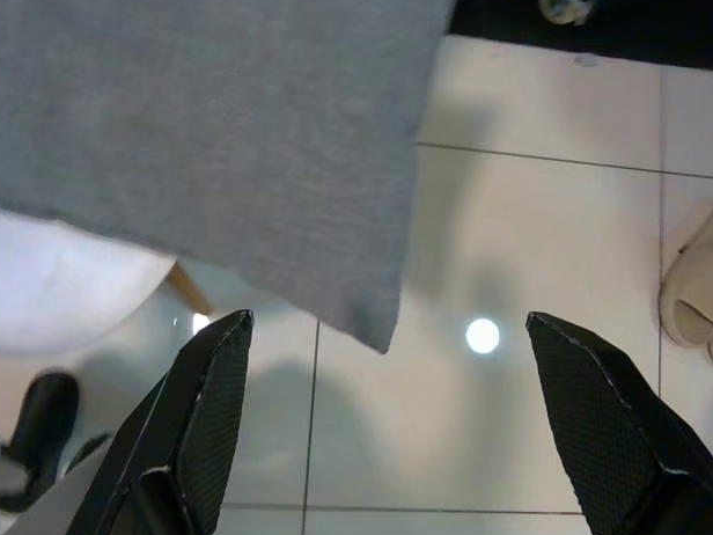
From where this photo was taken, how far away is the surface at column 30, row 401?
(1) 62 centimeters (2) 10 centimeters (3) 19 centimeters (4) 34 centimeters

(1) 62 centimeters

Tell me how far it is between the surface at column 27, row 489 and the surface at column 139, row 273.
(1) 111 centimeters (2) 51 centimeters

(2) 51 centimeters

How do the surface at column 451, row 291 and the surface at column 39, row 339 compare, which is closer to the camera?
(1) the surface at column 39, row 339 (2) the surface at column 451, row 291

(1) the surface at column 39, row 339

If you measured from the camera, would the surface at column 653, row 250 or the surface at column 233, row 381 be closer?
(1) the surface at column 653, row 250 (2) the surface at column 233, row 381

(2) the surface at column 233, row 381

Can you tell how far the surface at column 27, row 489 is from the camera?
(1) 27 centimeters (2) 274 centimeters (3) 59 centimeters (4) 127 centimeters

(3) 59 centimeters

Taking depth into account, what's the distance between the surface at column 233, row 381 and the surface at column 30, row 401?
(1) 68 centimeters (2) 35 centimeters

(1) 68 centimeters

What's the z-distance of the surface at column 139, row 273 from the camera?
(1) 16 centimeters (2) 27 centimeters

(2) 27 centimeters

how far is it the surface at column 653, row 250 to the surface at column 451, row 291
(1) 160 centimeters (2) 326 centimeters (3) 38 centimeters (4) 78 centimeters

(3) 38 centimeters

